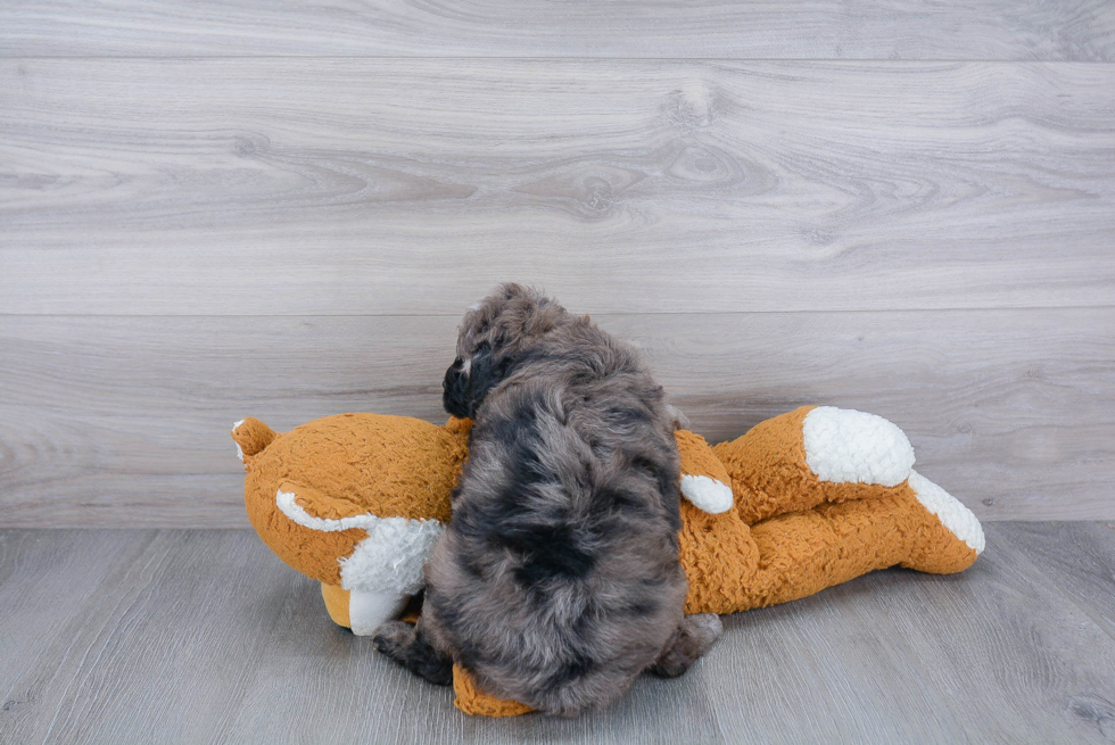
Question: How long is the orange plush fox toy at x=727, y=514?
Answer: Roughly 565 millimeters.

Question: Can you tell how far the orange plush fox toy at x=727, y=514 is from the camera?
Answer: The depth is 732 millimeters.

Question: Not the length, the width: how wide is the puppy at x=555, y=520?
Answer: Around 148 millimeters, I'd say.

Question: Estimate the distance between the camera and the puppy at x=555, y=520.
Answer: The puppy at x=555, y=520 sits about 589 millimeters away.

Question: Give an estimate of the distance between the puppy at x=555, y=520 and the orange plush fox toy at x=727, y=514.
Answer: Roughly 199 millimeters in a straight line.

